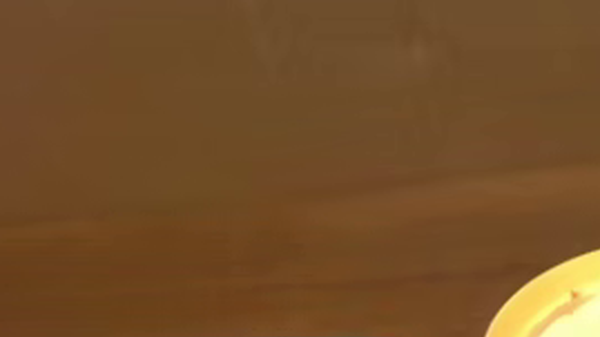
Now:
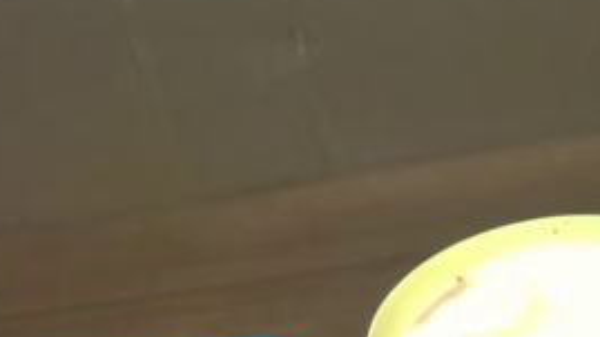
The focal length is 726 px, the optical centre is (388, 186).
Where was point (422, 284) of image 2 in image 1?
[537, 297]
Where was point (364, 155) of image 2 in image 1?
[475, 159]
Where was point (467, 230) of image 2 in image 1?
[582, 245]
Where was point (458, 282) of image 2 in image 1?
[573, 298]
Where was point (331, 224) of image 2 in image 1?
[441, 228]
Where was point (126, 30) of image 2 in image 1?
[249, 26]
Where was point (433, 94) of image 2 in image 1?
[551, 102]
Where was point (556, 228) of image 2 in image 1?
out of view
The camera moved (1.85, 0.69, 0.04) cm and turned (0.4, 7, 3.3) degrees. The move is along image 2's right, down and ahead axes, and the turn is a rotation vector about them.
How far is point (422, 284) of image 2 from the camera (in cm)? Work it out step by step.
In image 1: (537, 297)
Lens distortion: small
With the camera's turn undone = (537, 297) rotated by (-0.4, -7, -3.3) degrees = (453, 294)
Disparity in x = 453 - 422 = 31 px
Pixels from centre = 453 - 388 = 65 px
Depth = (focal length * move right - pixels from centre * move ahead) / disparity = (726 * 1.85 - 65 * 0.04) / 31 = (1343.1 - 2.6) / 31 = 1340.5 / 31 = 43.2 cm
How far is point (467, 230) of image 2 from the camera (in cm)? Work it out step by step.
In image 1: (582, 245)
Lens distortion: small
With the camera's turn undone = (582, 245) rotated by (-0.4, -7, -3.3) degrees = (493, 240)
Disparity in x = 493 - 467 = 26 px
Pixels from centre = 493 - 388 = 105 px
Depth = (focal length * move right - pixels from centre * move ahead) / disparity = (726 * 1.85 - 105 * 0.04) / 26 = (1343.1 - 4.2) / 26 = 1338.9 / 26 = 51.5 cm
